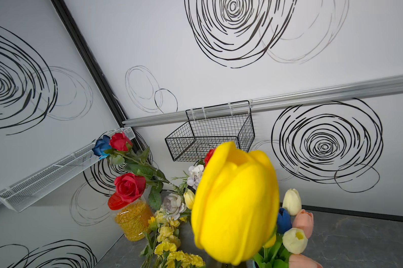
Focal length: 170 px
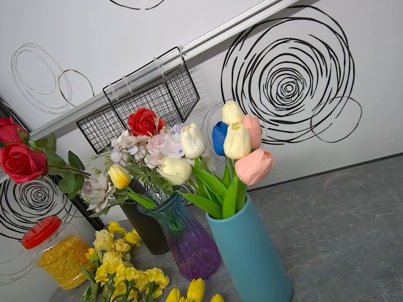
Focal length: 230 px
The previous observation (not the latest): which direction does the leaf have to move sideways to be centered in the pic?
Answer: left
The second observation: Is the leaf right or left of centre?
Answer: left
